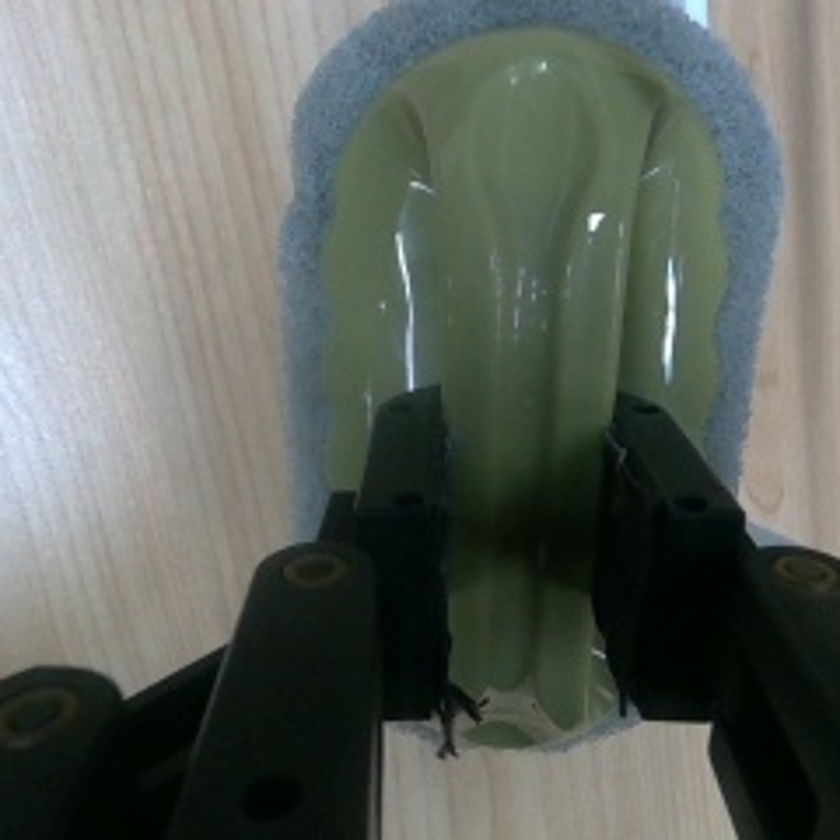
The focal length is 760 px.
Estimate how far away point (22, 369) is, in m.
0.176
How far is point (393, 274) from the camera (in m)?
0.095
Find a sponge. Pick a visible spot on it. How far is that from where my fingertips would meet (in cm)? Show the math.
Where the fingertips would meet: at (500, 463), depth ≈ 11.2 cm
Sponge: at (537, 211), depth ≈ 8.5 cm
Forward = object depth - fingertip depth = 8.5 - 11.2 = -2.7 cm
Right of the fingertips ≈ 0.2 cm
Down from the fingertips ≈ -3.0 cm
Distance = √(forward² + right² + down²) = √((-2.7)² + 0.2² + (-3.0)²) = 4.0 cm
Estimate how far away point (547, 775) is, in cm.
24.2
